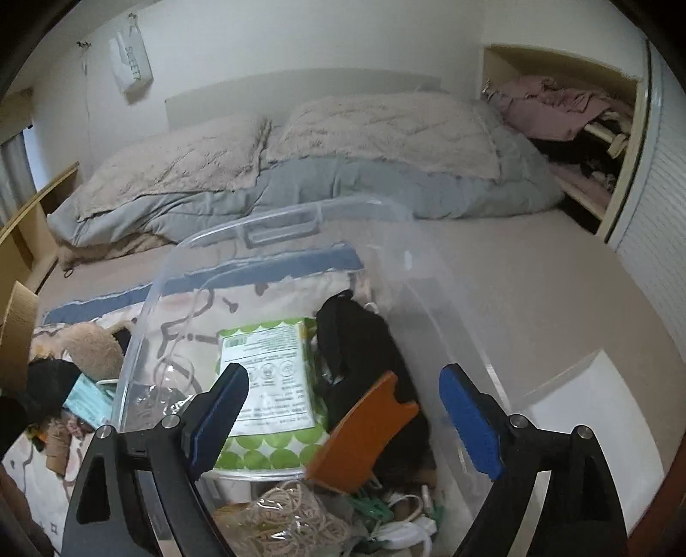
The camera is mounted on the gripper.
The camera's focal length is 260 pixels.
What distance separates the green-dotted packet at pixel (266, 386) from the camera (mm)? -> Its depth is about 219 mm.
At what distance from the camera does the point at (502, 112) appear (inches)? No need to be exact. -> Approximately 30 in.
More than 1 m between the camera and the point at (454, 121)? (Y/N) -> N
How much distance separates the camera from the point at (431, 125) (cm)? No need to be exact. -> It's about 63 cm away.
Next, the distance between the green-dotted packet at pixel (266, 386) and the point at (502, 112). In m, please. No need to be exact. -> That's roughly 1.26 m.
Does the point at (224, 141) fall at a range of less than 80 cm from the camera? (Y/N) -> Y
